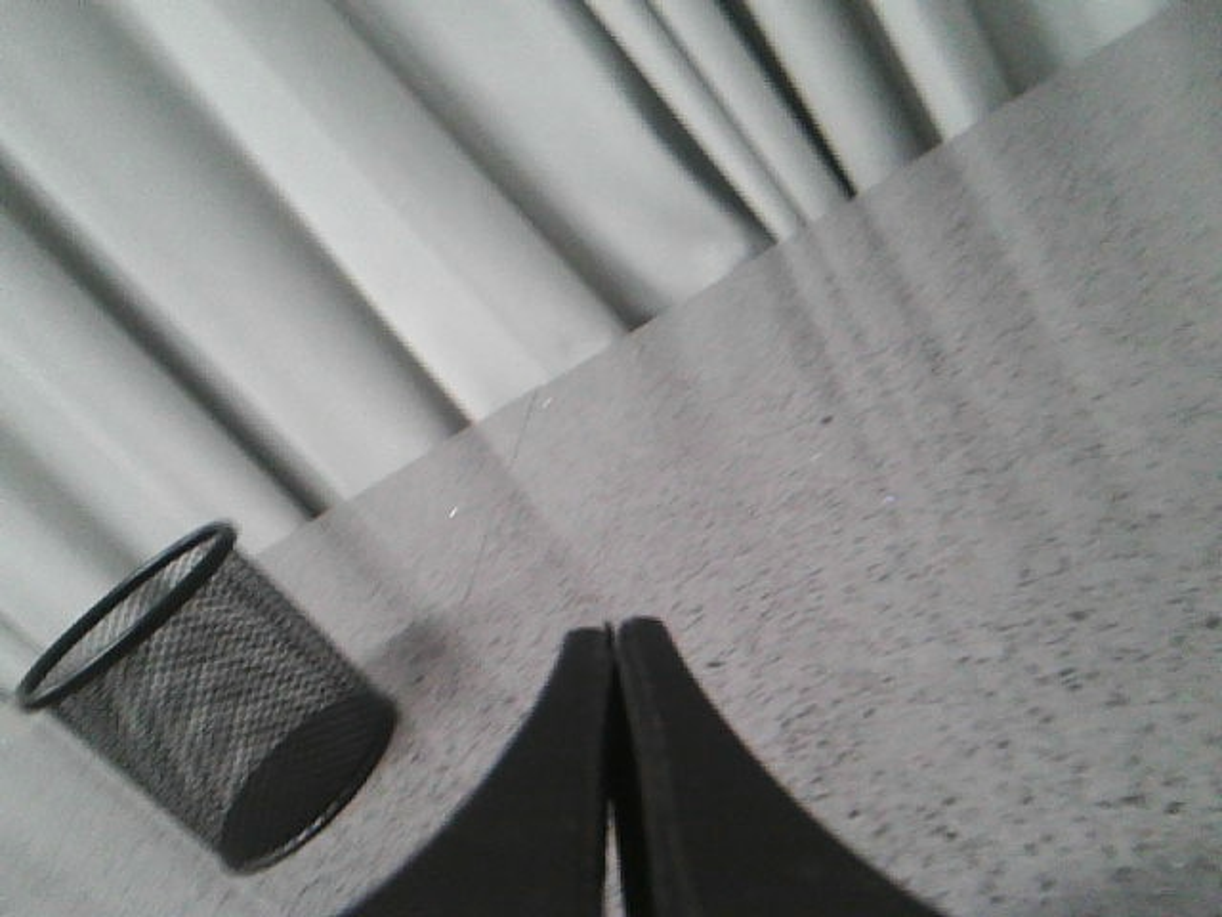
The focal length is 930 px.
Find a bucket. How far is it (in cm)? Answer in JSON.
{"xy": [201, 698], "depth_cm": 31.0}
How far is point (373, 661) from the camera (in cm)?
42.4
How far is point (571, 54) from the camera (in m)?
0.59
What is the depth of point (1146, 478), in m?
0.23
